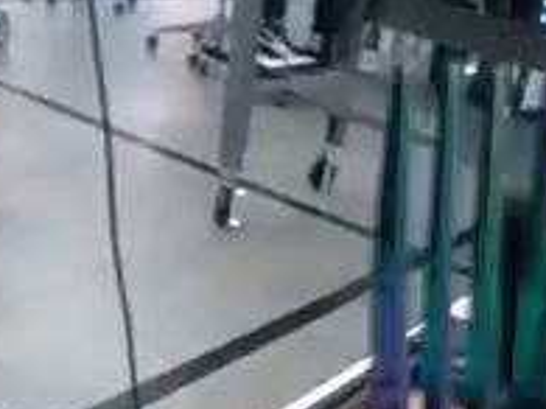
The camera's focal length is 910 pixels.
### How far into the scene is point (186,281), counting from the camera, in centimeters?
257.6 centimeters

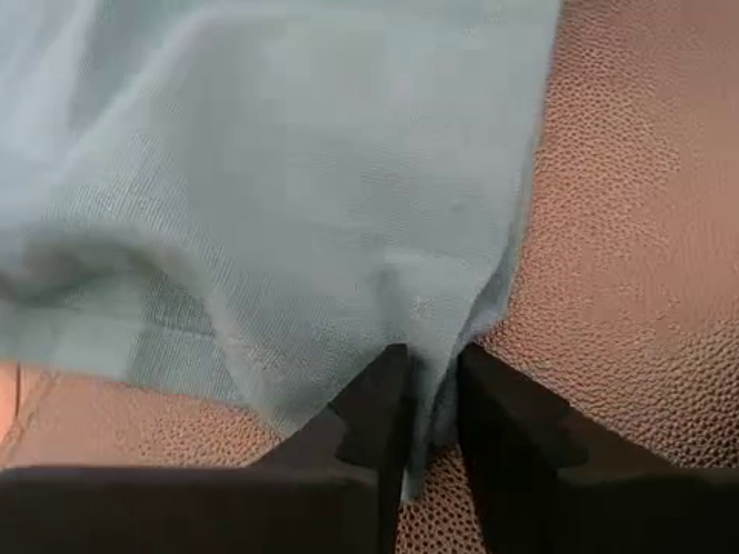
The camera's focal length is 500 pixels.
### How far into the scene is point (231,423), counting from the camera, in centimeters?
10.7 centimeters

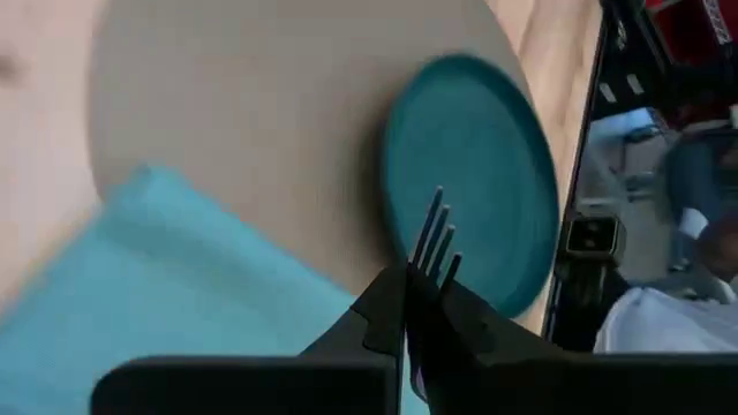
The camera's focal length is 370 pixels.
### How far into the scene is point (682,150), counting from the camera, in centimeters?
155.1 centimeters

